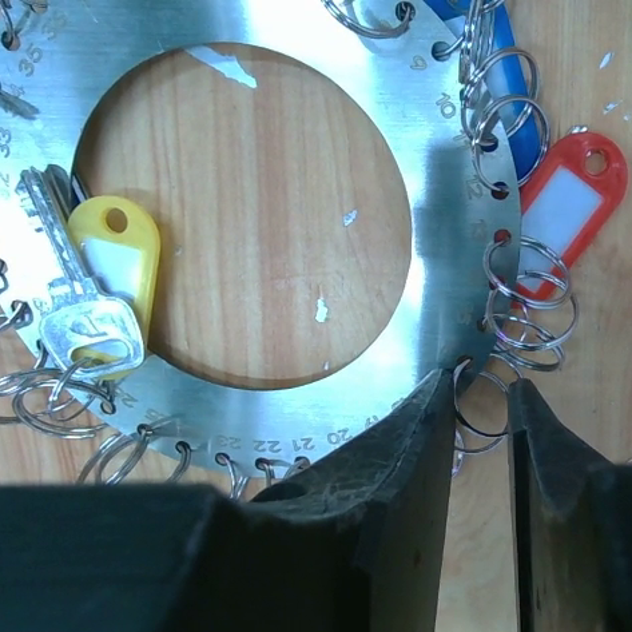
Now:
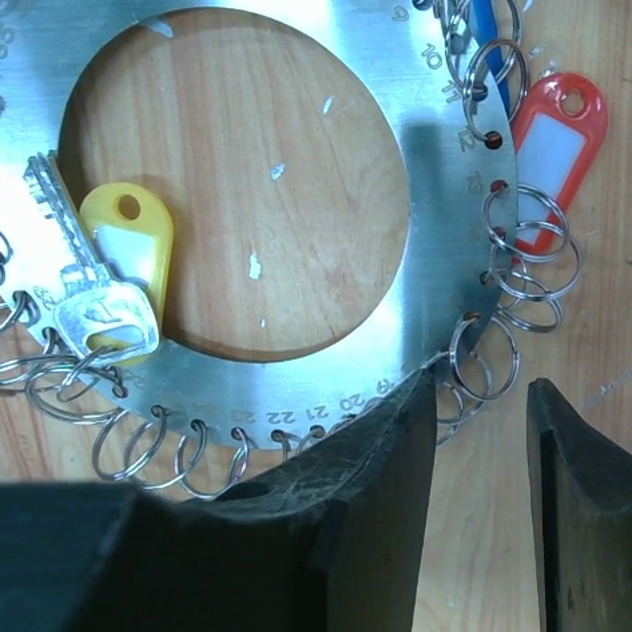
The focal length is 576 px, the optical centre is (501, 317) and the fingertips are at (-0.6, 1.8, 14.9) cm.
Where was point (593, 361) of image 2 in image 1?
out of view
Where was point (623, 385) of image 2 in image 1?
out of view
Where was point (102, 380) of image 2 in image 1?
[95, 397]
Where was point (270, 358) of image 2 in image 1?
[261, 386]
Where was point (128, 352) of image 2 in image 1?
[114, 366]
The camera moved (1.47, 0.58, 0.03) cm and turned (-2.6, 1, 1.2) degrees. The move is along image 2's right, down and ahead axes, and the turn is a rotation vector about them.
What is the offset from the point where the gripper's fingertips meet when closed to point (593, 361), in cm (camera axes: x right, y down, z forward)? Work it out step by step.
Same point in image 1: out of view, so can't triangulate
Depth by eye ≈ 16.2 cm
Right of the camera = (x − centre x) × depth / focal length = (593 − 501) × 16.2 / 576 = 2.6 cm
Down from the camera = (y − centre y) × depth / focal length = (361 − 317) × 16.2 / 576 = 1.2 cm
From the fingertips = (right, down, depth) − fingertips = (2.6, 1.2, 16.2) − (-0.6, 1.8, 14.9) = (3.2, -0.6, 1.3) cm
Is that point where the fingertips would close? maybe
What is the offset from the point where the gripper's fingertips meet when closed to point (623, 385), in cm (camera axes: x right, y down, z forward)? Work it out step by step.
Same point in image 1: out of view, so can't triangulate
Depth by eye ≈ 16.4 cm
Right of the camera = (x − centre x) × depth / focal length = (623 − 501) × 16.4 / 576 = 3.5 cm
Down from the camera = (y − centre y) × depth / focal length = (385 − 317) × 16.4 / 576 = 1.9 cm
From the fingertips = (right, down, depth) − fingertips = (3.5, 1.9, 16.4) − (-0.6, 1.8, 14.9) = (4.1, 0.1, 1.5) cm
Is that point where the fingertips would close? maybe
